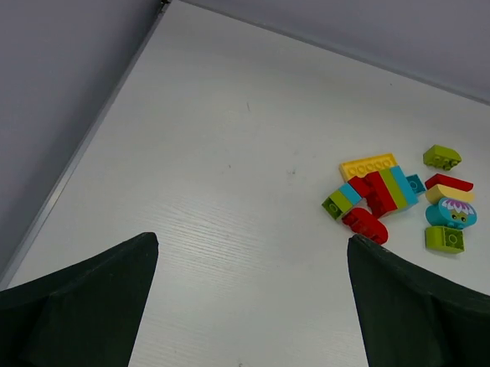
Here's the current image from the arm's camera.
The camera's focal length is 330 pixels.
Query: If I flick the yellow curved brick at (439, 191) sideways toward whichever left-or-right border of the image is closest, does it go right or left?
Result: right
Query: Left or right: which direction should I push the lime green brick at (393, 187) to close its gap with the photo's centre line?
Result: left
